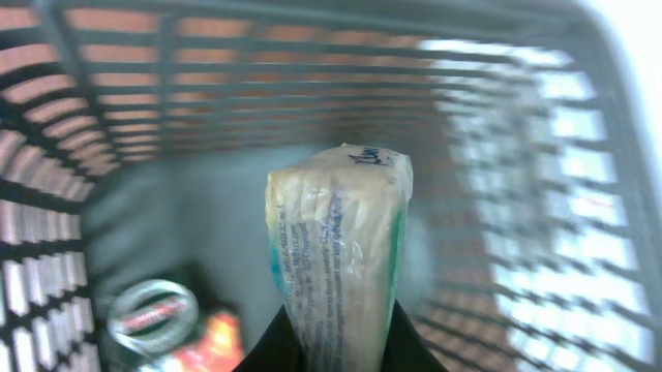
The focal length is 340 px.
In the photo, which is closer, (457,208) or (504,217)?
(504,217)

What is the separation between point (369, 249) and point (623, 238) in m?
0.310

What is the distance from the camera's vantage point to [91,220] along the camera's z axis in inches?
11.07

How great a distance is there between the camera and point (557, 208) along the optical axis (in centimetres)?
31.3

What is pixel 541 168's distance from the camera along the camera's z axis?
318 millimetres

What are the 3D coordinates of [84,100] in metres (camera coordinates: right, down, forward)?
(-0.135, -0.047, 0.180)

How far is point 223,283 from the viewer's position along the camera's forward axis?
323 mm

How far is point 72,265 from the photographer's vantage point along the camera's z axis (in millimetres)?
251

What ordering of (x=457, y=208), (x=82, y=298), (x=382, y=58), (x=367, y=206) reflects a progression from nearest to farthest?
(x=367, y=206), (x=382, y=58), (x=82, y=298), (x=457, y=208)

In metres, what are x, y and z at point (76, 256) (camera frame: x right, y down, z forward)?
(-0.200, 0.054, 0.258)

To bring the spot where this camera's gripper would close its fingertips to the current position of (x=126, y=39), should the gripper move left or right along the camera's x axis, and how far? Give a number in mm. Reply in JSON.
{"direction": "left", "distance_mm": 87}

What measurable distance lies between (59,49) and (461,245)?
0.405 meters

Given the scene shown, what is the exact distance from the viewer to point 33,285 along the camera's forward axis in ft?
0.661

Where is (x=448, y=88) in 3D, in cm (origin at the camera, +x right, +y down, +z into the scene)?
(10.3, -8.8, 29.7)

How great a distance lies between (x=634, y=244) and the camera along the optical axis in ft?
0.878

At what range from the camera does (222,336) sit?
289 mm

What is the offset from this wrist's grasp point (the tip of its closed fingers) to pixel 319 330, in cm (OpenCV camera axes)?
(-0.2, -0.4, -2.6)

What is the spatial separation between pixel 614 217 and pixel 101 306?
0.430 metres

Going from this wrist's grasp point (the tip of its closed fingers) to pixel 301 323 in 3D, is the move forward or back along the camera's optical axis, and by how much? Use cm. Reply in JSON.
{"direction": "back", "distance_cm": 2.5}

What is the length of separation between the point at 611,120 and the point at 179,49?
320 millimetres

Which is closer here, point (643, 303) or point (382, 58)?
point (382, 58)

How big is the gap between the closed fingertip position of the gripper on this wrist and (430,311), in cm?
36.7

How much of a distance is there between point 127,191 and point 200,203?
6.2 centimetres

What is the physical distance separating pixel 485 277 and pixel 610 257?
0.128 metres

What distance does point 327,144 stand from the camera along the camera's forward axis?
39.2 cm

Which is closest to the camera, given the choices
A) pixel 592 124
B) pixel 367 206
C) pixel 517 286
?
pixel 367 206

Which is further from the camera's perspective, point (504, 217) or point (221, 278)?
point (504, 217)
